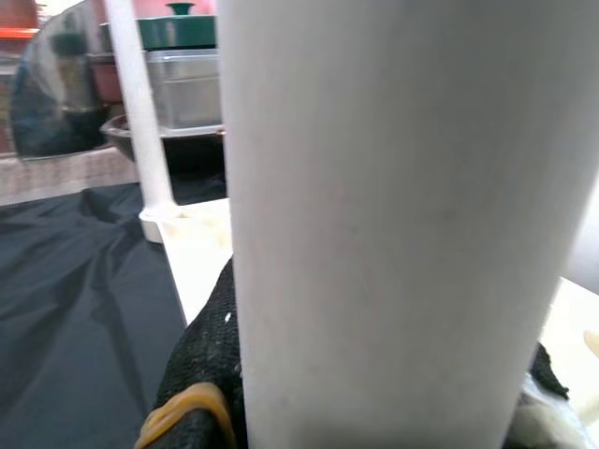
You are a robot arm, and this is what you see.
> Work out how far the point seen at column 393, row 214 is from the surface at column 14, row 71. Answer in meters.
0.88 m.
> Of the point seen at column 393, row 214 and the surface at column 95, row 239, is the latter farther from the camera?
Yep.
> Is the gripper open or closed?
It can't be told, because the large pale object blocks most of the view and no jaws are clearly visible.
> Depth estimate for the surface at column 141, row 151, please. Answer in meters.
0.35 m.
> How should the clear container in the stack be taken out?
Lift off whatever is on top first.
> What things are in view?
A large pale grey cylinder-like object, a white post, stacked containers, dark sheeting and some black fabric with a tan band are in view.
